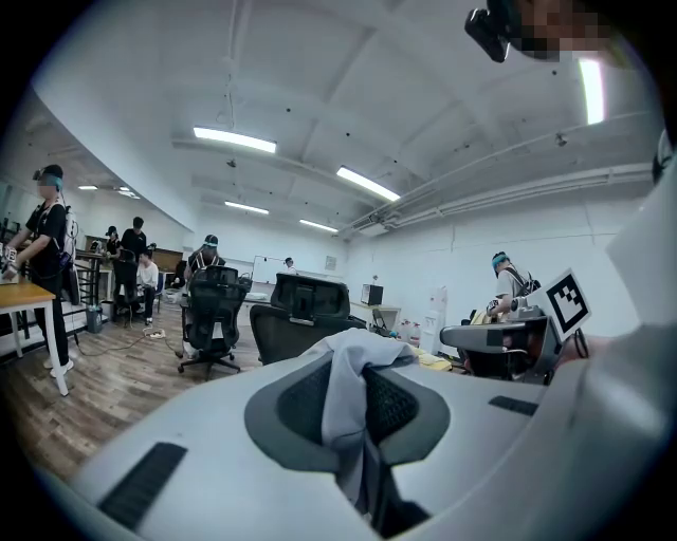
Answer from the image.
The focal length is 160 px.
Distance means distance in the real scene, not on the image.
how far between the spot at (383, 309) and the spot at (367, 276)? 1.92 m
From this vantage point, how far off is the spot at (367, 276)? 5.28 m
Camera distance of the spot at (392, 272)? 4.33 m
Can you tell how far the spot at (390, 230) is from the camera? 4.63 m
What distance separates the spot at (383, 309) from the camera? 3.49 m
